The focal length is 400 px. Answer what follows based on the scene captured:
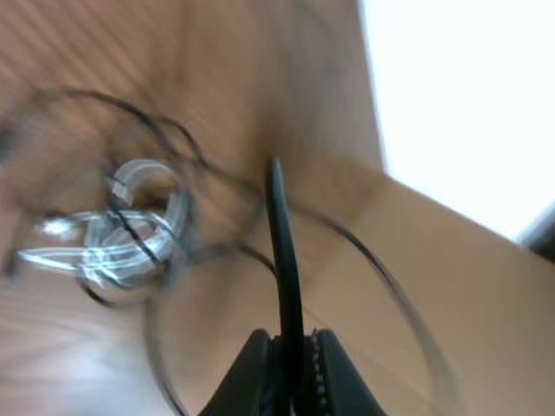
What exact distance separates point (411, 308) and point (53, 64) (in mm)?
888

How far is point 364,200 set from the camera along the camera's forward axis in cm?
99.9

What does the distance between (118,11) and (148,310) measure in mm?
353

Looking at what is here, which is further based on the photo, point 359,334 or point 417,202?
point 417,202

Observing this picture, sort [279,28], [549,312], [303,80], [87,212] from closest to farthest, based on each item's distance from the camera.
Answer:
[87,212] → [279,28] → [303,80] → [549,312]

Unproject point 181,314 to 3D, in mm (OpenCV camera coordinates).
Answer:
(-137, 153, 578)

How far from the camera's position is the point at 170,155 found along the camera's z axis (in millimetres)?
402

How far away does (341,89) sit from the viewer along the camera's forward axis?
0.602 m

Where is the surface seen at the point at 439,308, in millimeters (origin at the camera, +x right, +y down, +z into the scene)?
(385, 238, 927)

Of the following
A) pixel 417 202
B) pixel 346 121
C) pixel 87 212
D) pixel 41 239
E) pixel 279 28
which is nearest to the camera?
pixel 41 239

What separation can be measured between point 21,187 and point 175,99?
0.475 feet

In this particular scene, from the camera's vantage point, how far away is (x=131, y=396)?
0.589 m

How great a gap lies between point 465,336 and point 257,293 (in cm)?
50.3

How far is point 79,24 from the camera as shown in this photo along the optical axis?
0.273m

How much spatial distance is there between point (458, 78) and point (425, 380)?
0.674 meters

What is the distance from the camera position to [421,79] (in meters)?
0.595

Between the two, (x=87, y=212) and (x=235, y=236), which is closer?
(x=87, y=212)

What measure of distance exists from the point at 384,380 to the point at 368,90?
65.2cm

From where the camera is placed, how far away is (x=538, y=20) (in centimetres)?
38.5

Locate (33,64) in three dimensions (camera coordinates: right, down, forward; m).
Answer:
(-0.158, -0.093, 0.265)

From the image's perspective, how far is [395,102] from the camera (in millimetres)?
708

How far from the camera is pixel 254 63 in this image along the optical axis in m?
0.425
